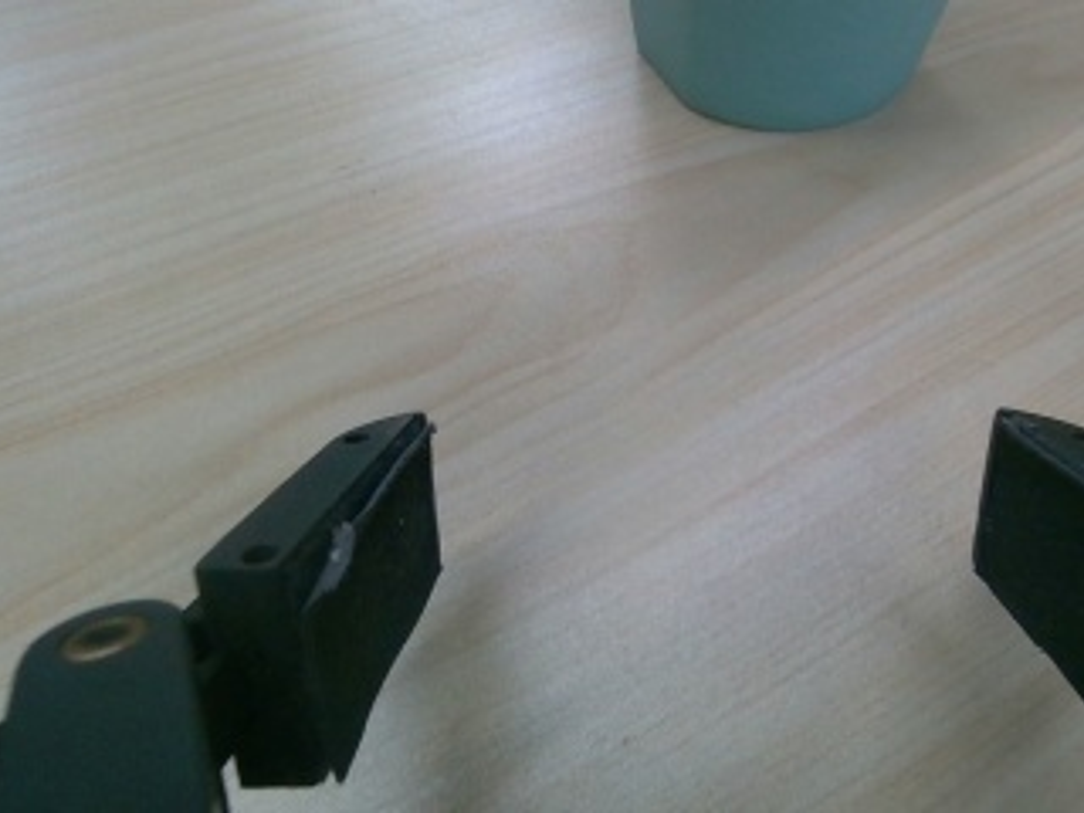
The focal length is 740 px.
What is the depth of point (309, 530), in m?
0.07
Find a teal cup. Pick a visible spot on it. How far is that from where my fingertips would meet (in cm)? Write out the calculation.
Where the fingertips would meet: pixel (700, 455), depth: about 11.4 cm
Teal cup: pixel (774, 62), depth: about 15.6 cm
Forward = object depth - fingertip depth = 15.6 - 11.4 = 4.2 cm
Right of the fingertips: about 2.0 cm
Down from the fingertips: about -8.1 cm
Straight-line distance = sqrt(forward^2 + right^2 + down^2) = sqrt(4.2^2 + 2.0^2 + (-8.1)^2) = 9.3 cm
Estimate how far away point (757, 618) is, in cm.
11.4
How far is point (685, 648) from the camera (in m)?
0.11
